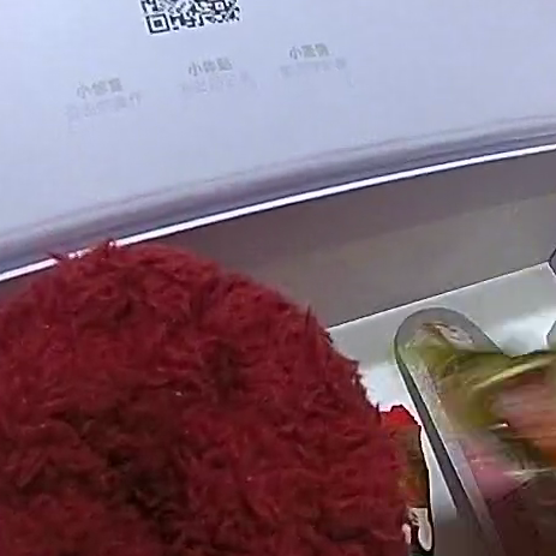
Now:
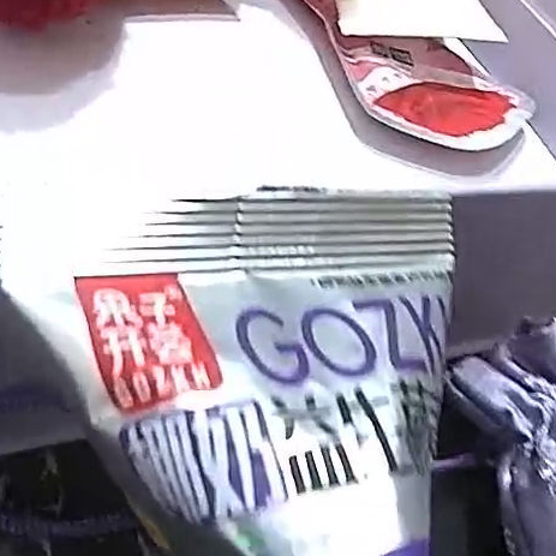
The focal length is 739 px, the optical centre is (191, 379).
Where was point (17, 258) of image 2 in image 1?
out of view
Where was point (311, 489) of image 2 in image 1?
out of view
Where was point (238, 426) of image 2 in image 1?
out of view
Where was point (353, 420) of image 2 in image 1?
out of view
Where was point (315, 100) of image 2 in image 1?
out of view
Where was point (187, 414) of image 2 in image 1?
out of view
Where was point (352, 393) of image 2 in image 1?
out of view
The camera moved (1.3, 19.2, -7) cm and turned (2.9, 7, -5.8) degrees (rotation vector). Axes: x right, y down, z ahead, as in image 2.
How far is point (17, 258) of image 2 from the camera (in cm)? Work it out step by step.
In image 1: out of view, so can't triangulate
Depth: about 8.4 cm
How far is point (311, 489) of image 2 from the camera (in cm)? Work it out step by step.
In image 1: out of view, so can't triangulate
Depth: about 7.7 cm
